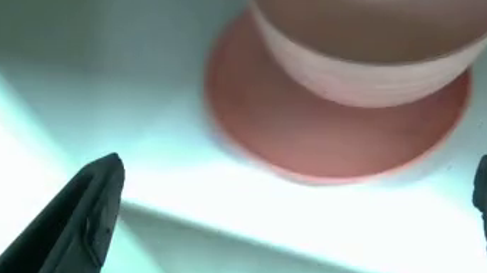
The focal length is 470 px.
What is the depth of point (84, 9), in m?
0.37
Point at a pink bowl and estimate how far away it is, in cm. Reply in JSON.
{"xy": [380, 4], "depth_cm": 30.4}
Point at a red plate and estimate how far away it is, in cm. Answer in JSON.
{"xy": [326, 142], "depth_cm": 26.5}
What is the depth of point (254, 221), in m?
0.27
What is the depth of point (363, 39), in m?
0.31
